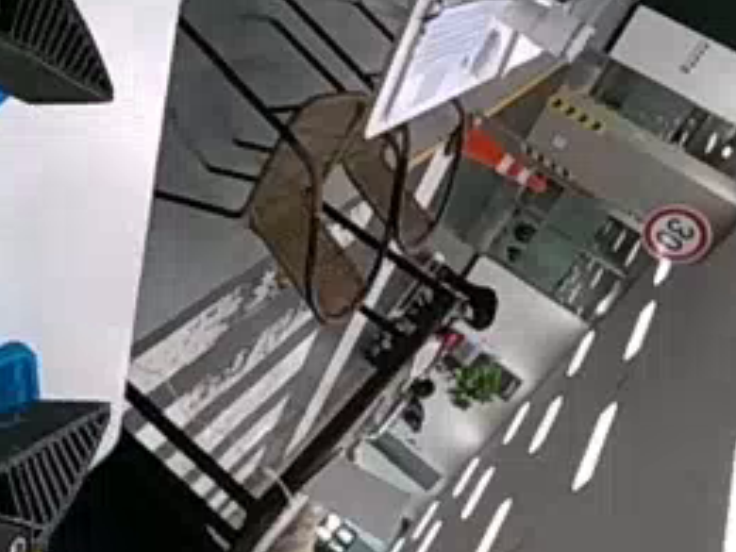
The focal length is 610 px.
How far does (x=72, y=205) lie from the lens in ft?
1.647

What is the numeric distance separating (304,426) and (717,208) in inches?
217.35

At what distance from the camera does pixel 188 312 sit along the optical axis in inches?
107.97

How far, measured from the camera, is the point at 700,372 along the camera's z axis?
544.1 centimetres

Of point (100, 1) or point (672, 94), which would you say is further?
point (672, 94)

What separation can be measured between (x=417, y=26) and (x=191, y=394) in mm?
2864

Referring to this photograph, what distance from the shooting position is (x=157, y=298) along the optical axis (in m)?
2.409

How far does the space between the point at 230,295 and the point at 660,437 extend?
13.145ft

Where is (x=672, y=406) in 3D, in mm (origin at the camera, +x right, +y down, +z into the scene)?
(2624, 1125, 5524)

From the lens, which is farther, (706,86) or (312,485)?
(706,86)

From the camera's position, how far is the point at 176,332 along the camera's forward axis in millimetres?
2764

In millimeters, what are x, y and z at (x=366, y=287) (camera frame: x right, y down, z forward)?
(-9, 34, 1942)

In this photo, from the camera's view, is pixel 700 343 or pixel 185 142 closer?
pixel 185 142

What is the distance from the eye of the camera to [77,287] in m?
0.581

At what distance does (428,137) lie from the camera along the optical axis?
455.4 cm

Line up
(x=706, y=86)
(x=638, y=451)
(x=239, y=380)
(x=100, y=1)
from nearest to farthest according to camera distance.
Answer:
(x=100, y=1) < (x=239, y=380) < (x=638, y=451) < (x=706, y=86)

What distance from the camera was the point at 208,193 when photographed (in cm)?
224.1

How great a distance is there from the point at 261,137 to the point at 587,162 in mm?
6576

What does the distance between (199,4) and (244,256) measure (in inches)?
57.35

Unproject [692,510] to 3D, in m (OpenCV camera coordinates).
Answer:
(2.025, 1.475, 4.029)

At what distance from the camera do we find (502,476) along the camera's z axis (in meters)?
9.576

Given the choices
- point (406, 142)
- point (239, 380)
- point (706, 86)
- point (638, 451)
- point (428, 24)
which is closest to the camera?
point (428, 24)

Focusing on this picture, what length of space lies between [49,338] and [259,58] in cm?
160.2
